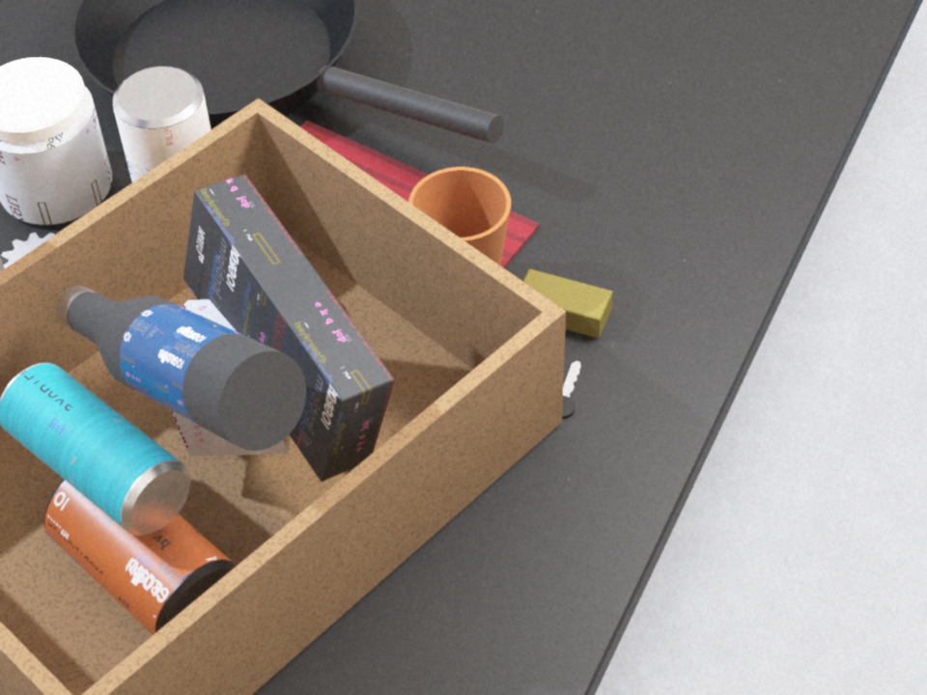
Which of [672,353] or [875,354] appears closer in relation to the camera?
[672,353]

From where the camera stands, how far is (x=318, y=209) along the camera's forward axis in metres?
1.23

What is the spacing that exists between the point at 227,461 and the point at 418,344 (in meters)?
0.17

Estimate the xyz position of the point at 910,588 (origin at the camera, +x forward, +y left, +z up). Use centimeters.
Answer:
(180.0, -48.0, -25.9)

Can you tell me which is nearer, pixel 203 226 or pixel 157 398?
pixel 157 398

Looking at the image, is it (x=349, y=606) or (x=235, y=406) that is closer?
(x=235, y=406)

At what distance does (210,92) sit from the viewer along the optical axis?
1401 millimetres

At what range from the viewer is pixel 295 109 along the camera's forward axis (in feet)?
4.55

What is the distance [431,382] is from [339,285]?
11.8 centimetres

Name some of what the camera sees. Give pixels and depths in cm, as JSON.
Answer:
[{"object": "bottle", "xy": [192, 365], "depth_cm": 97.3}, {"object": "key", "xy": [569, 390], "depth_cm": 119.4}]

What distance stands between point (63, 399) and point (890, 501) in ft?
3.63

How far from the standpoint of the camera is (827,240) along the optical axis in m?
2.12

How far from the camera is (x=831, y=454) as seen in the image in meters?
1.91

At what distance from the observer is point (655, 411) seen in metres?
1.18

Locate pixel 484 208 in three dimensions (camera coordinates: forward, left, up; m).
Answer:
(1.229, -0.015, 0.102)

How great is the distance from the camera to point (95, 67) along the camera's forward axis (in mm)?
1389

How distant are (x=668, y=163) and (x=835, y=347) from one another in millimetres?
744

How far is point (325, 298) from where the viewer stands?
104.5 centimetres
